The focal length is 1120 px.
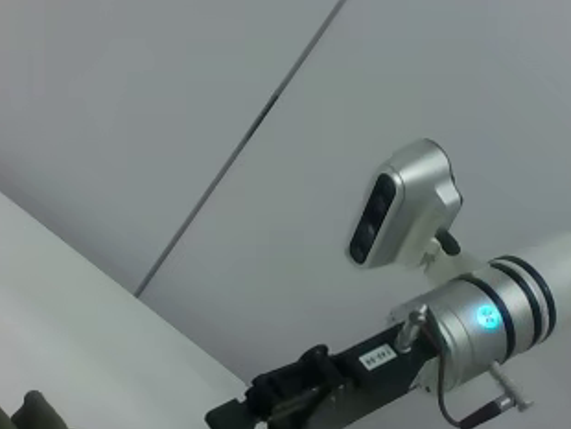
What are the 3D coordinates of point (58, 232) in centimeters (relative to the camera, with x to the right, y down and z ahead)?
(-19.5, 1.6, 95.3)

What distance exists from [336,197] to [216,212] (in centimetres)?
10.1

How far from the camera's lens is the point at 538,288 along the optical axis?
0.648 metres

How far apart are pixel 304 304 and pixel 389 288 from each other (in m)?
0.071

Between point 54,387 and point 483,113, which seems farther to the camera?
point 483,113

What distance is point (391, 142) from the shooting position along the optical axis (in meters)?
0.902

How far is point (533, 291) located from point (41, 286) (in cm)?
34.4

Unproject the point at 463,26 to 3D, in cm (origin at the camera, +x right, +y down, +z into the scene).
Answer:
(13.7, -14.6, 88.6)

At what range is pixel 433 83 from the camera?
89.3 cm

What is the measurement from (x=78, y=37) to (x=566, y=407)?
499 millimetres

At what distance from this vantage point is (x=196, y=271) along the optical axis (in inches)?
36.84

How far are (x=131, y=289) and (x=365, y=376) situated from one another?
0.382m

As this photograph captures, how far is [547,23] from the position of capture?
0.874 metres

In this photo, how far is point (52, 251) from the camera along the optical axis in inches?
34.85

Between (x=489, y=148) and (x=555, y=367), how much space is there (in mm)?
178

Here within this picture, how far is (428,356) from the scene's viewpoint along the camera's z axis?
2.036 ft

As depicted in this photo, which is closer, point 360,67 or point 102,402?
point 102,402

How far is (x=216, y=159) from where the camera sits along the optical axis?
36.59 inches

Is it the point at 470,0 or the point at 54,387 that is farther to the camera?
the point at 470,0

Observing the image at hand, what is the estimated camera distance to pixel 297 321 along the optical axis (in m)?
0.921

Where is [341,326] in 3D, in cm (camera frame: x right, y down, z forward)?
(4.6, 9.2, 91.4)
